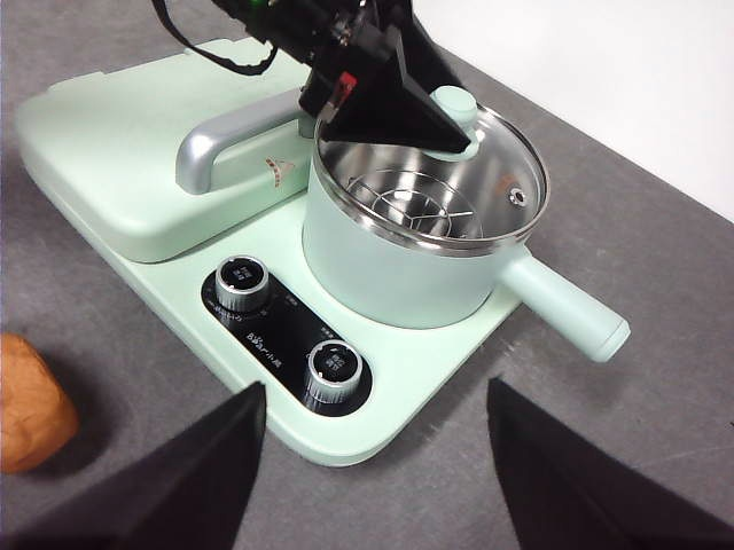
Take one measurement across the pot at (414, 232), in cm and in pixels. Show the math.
Actual size: about 14.7 cm
Opposite edges: (457, 321), (493, 112)
Size in pixels = sqrt((493 - 457)^2 + (321 - 112)^2) = 212 px
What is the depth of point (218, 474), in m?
0.092
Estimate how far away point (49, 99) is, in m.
0.377
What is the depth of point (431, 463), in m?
0.355
